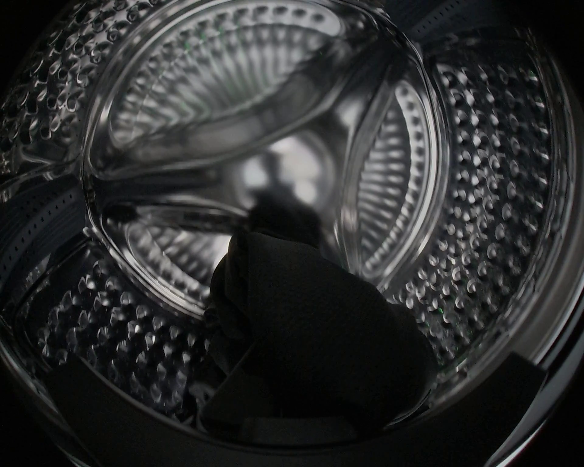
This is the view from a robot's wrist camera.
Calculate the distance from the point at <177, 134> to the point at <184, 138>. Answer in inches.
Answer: 0.4 in.
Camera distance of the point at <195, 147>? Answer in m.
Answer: 0.118 m.
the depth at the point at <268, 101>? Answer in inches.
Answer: 4.3 in.
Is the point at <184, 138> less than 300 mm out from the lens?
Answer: Yes.
